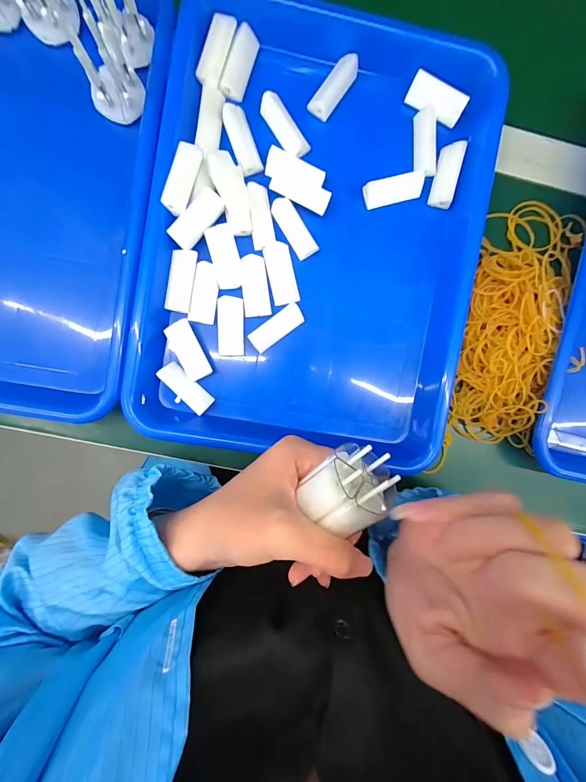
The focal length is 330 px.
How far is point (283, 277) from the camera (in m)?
0.264
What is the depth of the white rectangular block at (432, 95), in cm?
26.1
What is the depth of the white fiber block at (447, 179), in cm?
26.6
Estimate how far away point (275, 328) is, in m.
0.261
